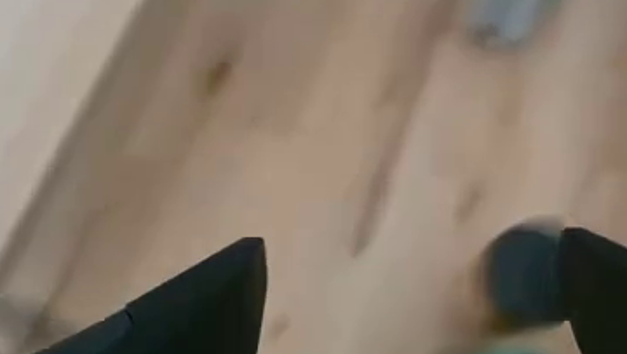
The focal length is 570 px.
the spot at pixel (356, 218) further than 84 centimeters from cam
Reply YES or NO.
NO
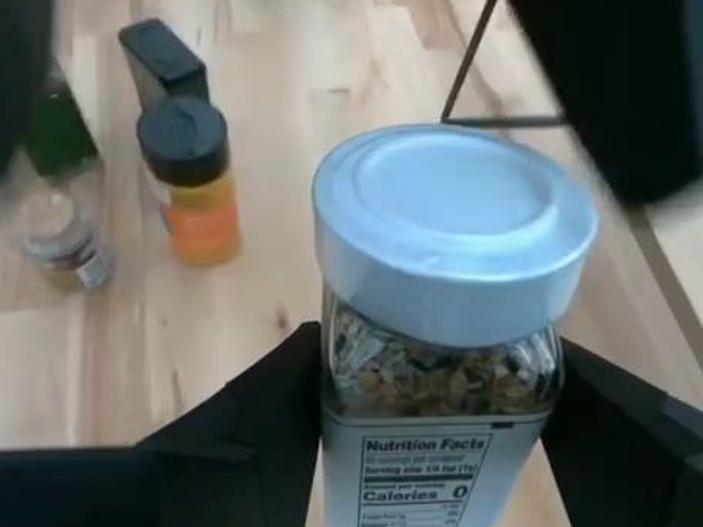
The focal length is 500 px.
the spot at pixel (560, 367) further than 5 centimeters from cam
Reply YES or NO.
YES
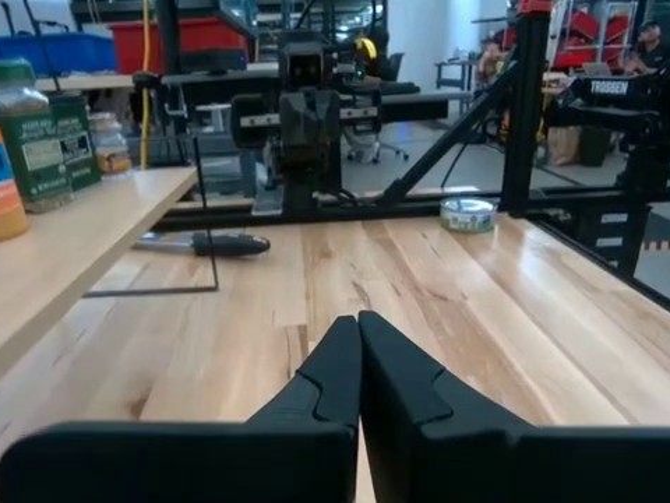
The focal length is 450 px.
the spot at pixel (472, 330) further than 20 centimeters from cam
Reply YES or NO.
YES
